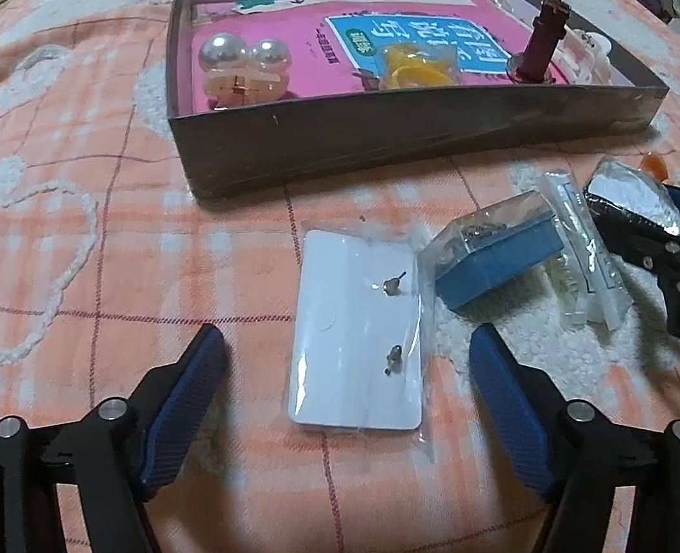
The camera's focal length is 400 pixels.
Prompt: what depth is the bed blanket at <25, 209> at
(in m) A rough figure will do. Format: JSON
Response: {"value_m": 0.13}

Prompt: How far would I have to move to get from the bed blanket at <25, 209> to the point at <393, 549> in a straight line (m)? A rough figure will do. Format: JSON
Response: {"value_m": 0.20}

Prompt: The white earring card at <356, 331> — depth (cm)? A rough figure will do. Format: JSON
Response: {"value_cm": 12}

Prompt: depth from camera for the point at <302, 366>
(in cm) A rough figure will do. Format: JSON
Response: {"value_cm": 11}

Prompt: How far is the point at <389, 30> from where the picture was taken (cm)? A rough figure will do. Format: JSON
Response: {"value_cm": 23}

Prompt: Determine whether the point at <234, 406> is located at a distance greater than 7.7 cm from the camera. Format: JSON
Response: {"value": true}

